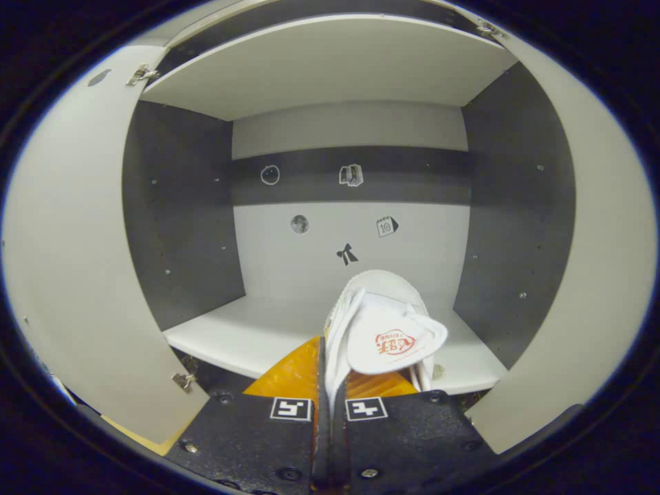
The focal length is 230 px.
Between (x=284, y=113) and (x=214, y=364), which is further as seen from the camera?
(x=284, y=113)

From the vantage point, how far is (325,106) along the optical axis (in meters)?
0.365

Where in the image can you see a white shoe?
(383, 331)

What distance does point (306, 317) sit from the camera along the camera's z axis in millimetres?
397

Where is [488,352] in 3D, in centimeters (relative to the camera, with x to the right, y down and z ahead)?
(23.1, 17.0, 22.2)

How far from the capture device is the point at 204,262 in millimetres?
372

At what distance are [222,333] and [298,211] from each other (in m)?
0.294

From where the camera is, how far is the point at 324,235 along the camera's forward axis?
1.429 ft

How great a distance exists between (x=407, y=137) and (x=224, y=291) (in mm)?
518

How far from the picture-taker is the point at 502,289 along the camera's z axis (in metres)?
0.234

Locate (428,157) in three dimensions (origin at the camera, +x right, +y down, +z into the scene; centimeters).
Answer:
(18.5, -19.4, 35.3)

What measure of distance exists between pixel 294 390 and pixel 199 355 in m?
0.252

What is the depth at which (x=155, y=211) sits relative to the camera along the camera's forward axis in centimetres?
24.8

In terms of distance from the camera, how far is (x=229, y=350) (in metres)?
0.254

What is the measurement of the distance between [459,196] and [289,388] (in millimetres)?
427

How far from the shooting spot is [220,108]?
1.023 feet

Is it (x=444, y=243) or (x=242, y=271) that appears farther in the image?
(x=242, y=271)

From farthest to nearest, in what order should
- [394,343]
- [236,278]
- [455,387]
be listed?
1. [236,278]
2. [455,387]
3. [394,343]
